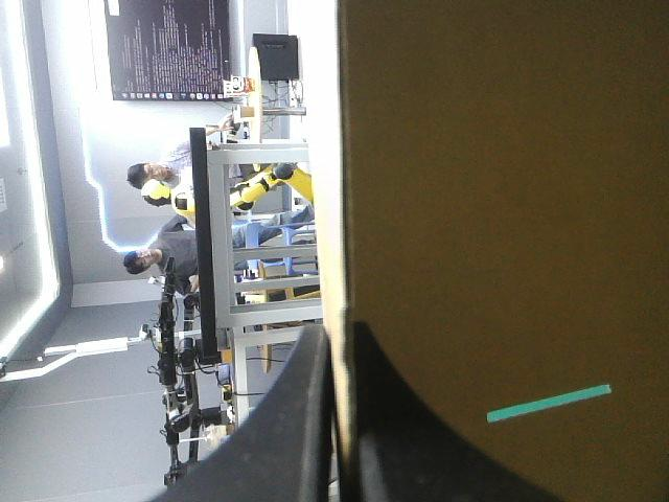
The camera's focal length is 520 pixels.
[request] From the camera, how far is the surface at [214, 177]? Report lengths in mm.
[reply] 1594
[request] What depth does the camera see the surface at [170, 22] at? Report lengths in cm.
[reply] 480.2
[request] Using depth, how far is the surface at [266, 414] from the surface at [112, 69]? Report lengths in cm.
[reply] 533.4
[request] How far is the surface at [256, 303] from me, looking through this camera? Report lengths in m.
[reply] 1.778
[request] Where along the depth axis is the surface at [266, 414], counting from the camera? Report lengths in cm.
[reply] 8.0
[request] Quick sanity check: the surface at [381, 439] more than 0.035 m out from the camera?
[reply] Yes
